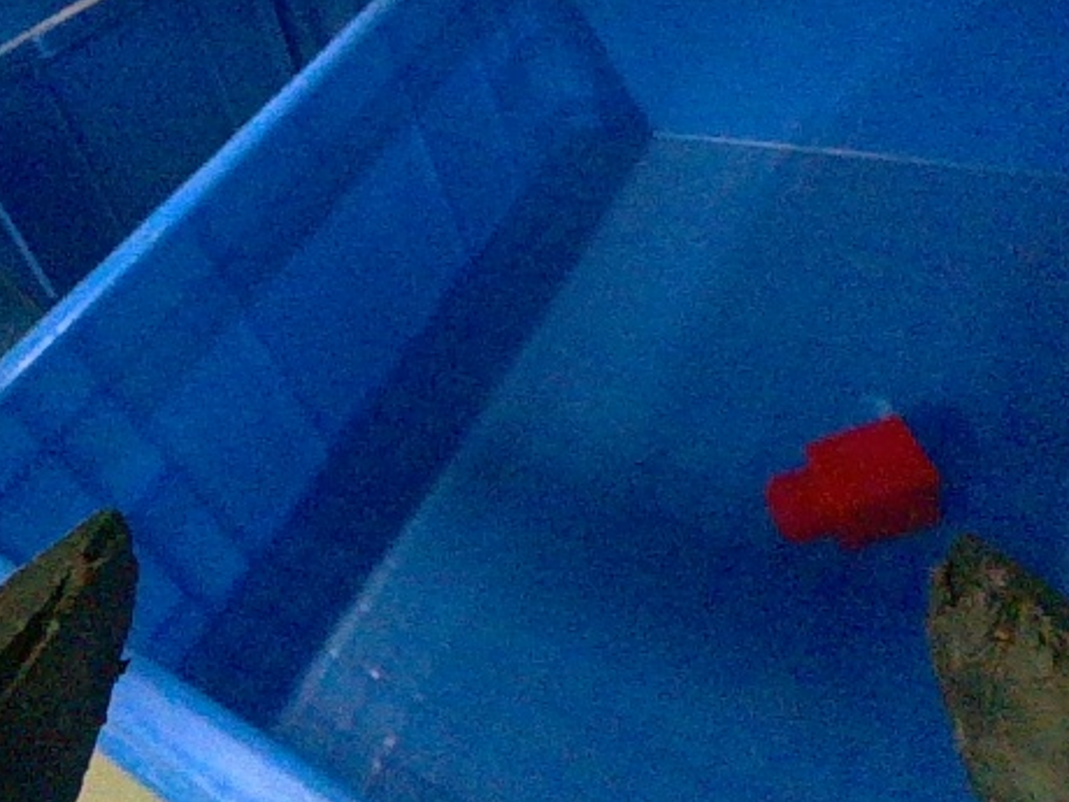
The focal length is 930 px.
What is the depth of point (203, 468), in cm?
38.3
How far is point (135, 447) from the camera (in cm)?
35.1
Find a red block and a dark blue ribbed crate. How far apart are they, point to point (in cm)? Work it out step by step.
Red block: at (854, 482), depth ~ 34.7 cm
Dark blue ribbed crate: at (270, 368), depth ~ 40.9 cm
Offset across the image ~ 23.2 cm
Depth offset = 40.9 - 34.7 = 6.2 cm
Total distance = sqrt(offset across the image**2 + depth offset**2) = sqrt(23.2**2 + 6.2**2) = 24.0 cm
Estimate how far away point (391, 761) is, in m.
0.354
